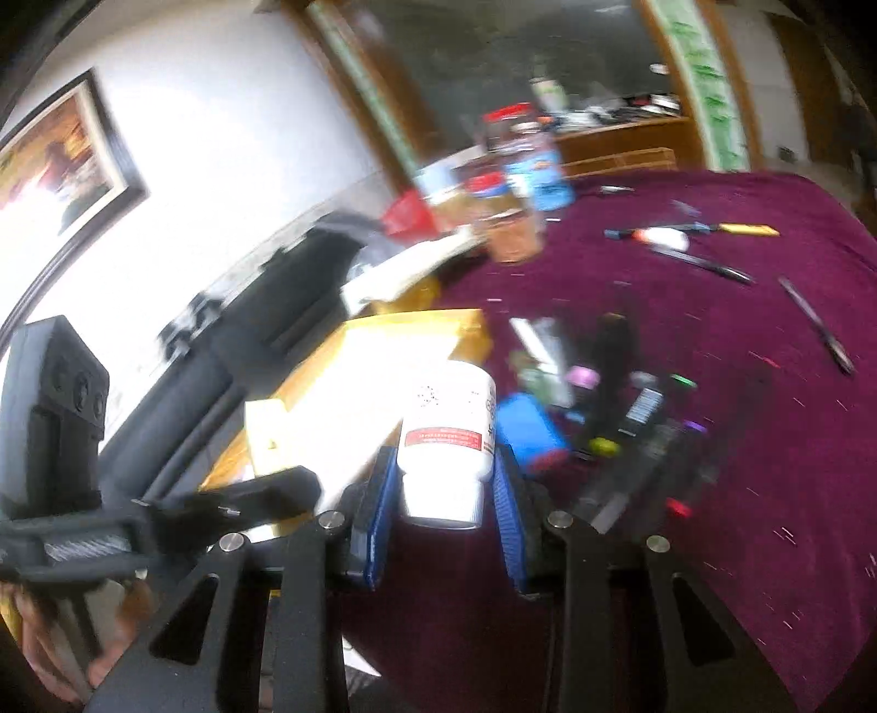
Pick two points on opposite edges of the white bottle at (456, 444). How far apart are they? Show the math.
Physical size ≈ 3.4 cm
Edge pixels: (400, 441), (493, 447)
Apparent size = √((493 − 400)² + (447 − 441)²) = 93 px
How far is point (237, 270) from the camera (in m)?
1.251
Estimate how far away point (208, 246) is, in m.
1.141
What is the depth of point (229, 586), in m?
0.053
